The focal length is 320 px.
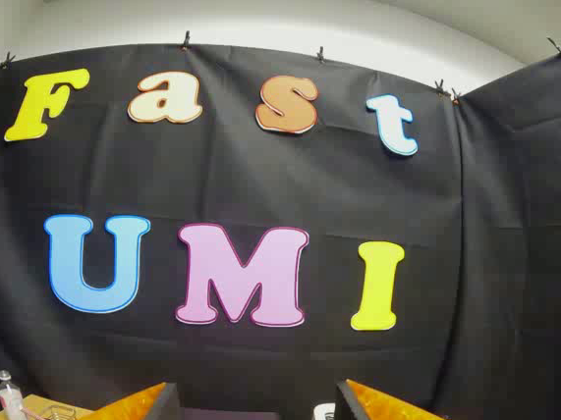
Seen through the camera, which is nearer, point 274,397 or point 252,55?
point 274,397

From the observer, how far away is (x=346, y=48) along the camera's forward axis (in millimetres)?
1183

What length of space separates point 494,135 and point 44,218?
1.567 meters

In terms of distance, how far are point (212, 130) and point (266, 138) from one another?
0.541 ft

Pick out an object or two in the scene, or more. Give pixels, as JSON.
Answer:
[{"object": "small clear bottle", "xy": [13, 404]}]

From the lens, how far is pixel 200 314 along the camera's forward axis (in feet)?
2.571

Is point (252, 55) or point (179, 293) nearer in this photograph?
point (179, 293)

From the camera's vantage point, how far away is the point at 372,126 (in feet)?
3.470

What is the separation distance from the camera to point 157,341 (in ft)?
2.426

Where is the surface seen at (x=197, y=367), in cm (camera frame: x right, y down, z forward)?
(-21.8, 47.7, 74.0)

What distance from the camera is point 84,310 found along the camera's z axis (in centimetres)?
71.8

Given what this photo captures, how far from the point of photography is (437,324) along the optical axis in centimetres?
92.2

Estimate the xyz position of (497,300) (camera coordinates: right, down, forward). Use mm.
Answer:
(729, 307, 849)

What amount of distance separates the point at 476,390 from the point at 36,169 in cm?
166.1

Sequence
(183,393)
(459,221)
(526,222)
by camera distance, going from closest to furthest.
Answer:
(183,393) → (526,222) → (459,221)

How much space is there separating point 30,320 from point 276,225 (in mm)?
794

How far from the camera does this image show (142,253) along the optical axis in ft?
2.613

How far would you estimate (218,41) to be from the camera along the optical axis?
1080mm
